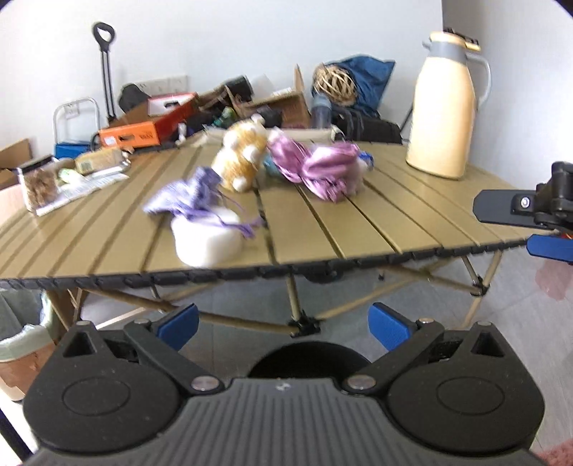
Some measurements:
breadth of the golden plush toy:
0.056 m
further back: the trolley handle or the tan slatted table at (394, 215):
the trolley handle
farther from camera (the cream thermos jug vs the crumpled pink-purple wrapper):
the cream thermos jug
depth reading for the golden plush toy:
0.332 m
